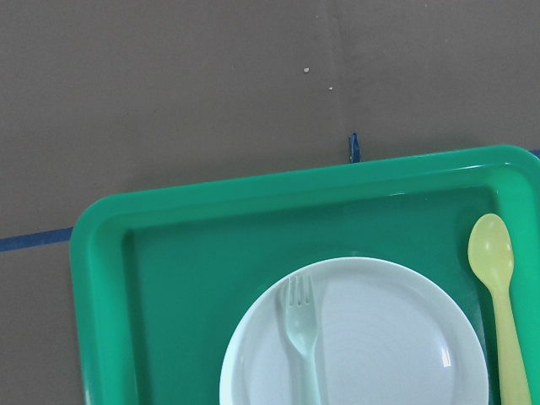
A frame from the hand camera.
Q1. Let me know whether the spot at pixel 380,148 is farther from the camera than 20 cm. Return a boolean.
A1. True

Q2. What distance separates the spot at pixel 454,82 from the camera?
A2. 29.8 cm

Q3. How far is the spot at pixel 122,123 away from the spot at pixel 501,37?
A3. 29.8 cm

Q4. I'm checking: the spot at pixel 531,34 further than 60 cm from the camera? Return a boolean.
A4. False

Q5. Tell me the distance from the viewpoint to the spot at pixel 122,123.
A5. 29.9 cm

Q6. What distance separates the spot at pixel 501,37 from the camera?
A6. 29.9 cm

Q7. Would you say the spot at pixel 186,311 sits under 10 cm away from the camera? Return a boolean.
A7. False

